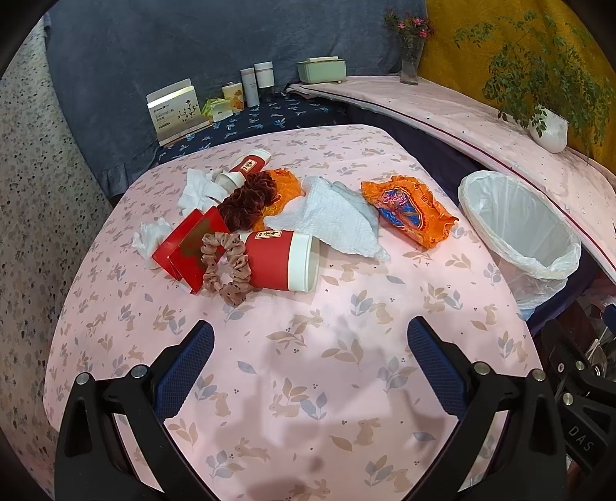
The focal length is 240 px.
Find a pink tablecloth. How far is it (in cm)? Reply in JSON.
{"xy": [308, 366], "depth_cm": 18.0}
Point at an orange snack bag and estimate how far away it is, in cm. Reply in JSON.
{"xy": [410, 210], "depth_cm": 27.9}
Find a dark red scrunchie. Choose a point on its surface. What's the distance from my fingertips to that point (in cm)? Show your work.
Where the fingertips would meet: at (308, 311), depth ~ 13.1 cm
Dark red scrunchie: at (246, 200), depth ~ 28.6 cm
Forward = object depth - fingertip depth = 28.6 - 13.1 = 15.5 cm
Right of the fingertips ~ -7.7 cm
Down from the fingertips ~ -9.6 cm
Straight-line distance = sqrt(forward**2 + right**2 + down**2) = sqrt(15.5**2 + (-7.7)**2 + (-9.6)**2) = 19.8 cm
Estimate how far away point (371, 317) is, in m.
0.205
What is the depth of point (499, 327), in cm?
17.2
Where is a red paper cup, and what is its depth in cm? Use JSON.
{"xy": [283, 260], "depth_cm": 21.3}
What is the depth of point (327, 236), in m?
0.225
